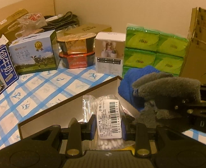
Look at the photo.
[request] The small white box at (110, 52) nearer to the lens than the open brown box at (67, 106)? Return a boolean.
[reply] false
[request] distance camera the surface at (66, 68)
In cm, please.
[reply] 65.0
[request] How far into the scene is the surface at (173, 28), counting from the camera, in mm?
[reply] 780
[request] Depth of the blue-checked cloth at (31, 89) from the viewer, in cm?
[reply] 51.7
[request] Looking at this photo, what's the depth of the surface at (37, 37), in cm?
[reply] 52.7
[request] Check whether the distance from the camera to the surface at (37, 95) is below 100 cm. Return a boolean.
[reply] true
